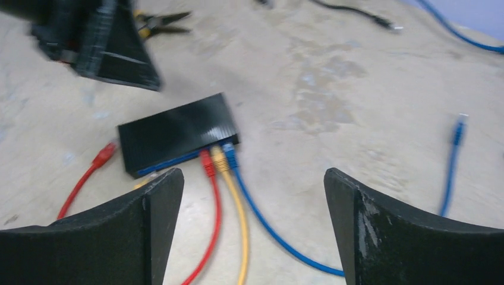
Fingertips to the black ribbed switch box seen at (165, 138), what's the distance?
200mm

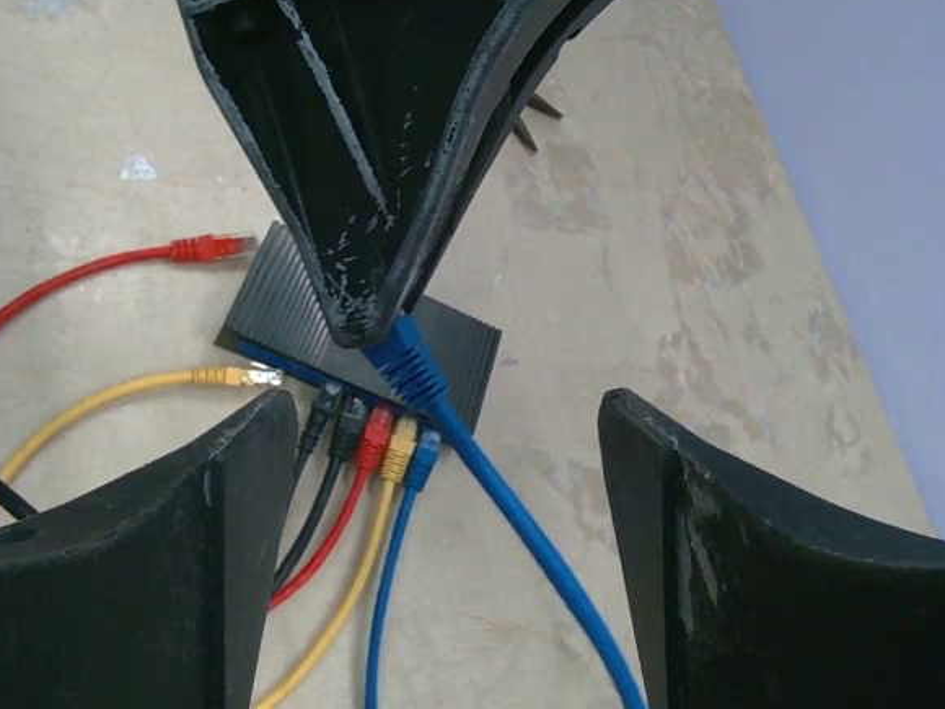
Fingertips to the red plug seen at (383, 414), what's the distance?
222mm

